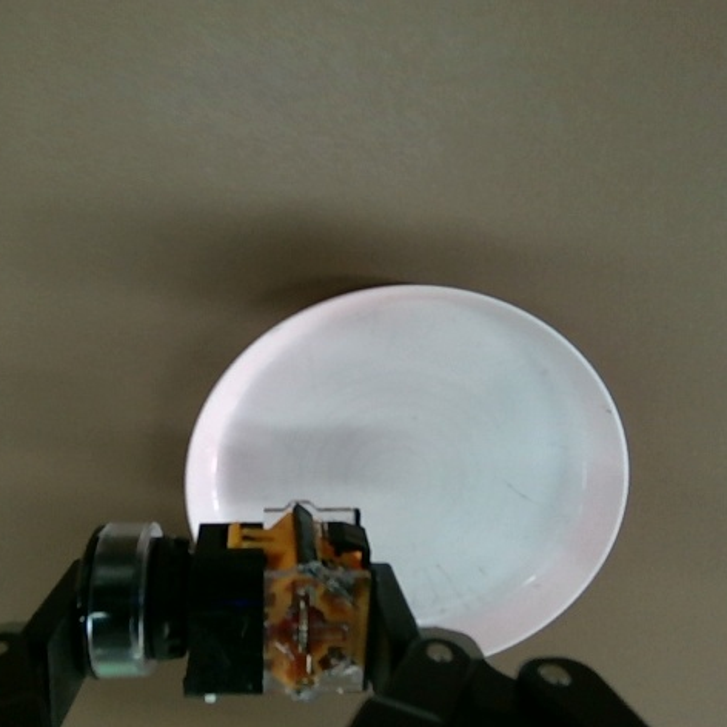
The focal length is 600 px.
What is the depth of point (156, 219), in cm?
24.3
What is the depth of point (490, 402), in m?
0.255
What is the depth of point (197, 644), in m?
0.132
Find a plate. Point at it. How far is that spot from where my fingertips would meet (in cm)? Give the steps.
Where the fingertips would meet: pixel (237, 589), depth ~ 16.4 cm
Plate: pixel (428, 407), depth ~ 25.8 cm
Forward = object depth - fingertip depth = 25.8 - 16.4 = 9.4 cm
Right of the fingertips ~ 7.7 cm
Down from the fingertips ~ -4.4 cm
Total distance = sqrt(forward**2 + right**2 + down**2) = sqrt(9.4**2 + 7.7**2 + (-4.4)**2) = 12.9 cm
